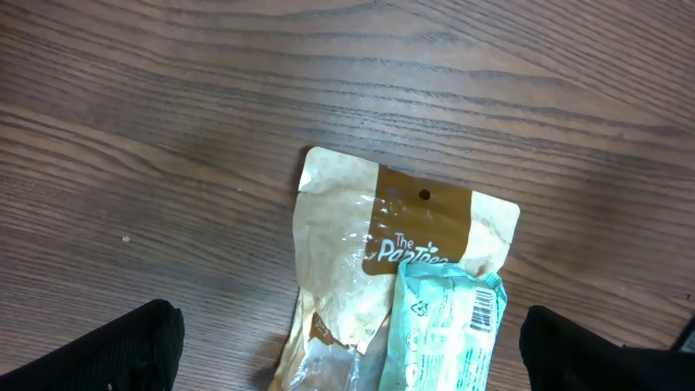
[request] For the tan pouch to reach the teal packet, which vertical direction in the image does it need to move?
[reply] Down
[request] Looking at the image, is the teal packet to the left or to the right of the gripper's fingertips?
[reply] Right
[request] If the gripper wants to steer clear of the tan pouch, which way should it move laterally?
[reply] Left
